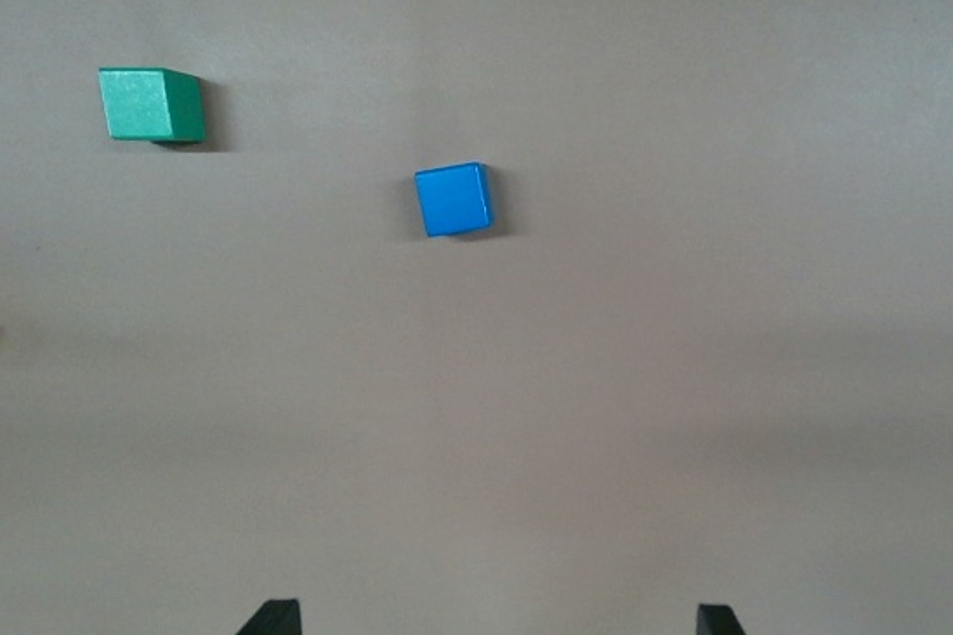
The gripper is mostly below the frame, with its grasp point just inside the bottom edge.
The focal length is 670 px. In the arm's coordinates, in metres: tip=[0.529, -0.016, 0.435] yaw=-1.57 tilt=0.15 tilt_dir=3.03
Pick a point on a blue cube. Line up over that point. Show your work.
Blue cube: pixel (455, 207)
Going straight down, the gripper lands at: (542, 311)
Offset right in the picture ≈ -0.065 m
Offset up in the picture ≈ 0.090 m
Picture right, in the arm's axes = (cos(yaw), sin(yaw)) = (cos(-1.57), sin(-1.57)) = (0.001, -1.000)
Picture up, in the arm's axes = (-sin(yaw), cos(yaw)) = (1.000, 0.001)
Move = offset right * picture right + offset up * picture up = -0.065 * (0.001, -1.000) + 0.090 * (1.000, 0.001) = (0.090, 0.065) m
New position = tip + move = (0.529, -0.016) + (0.090, 0.065) = (0.619, 0.049) m
Length of the move = sqrt(0.090^2 + 0.065^2) = 0.111 m
Lined up before the move (within 0.02 m)? 0.111 >= 0.02, so no
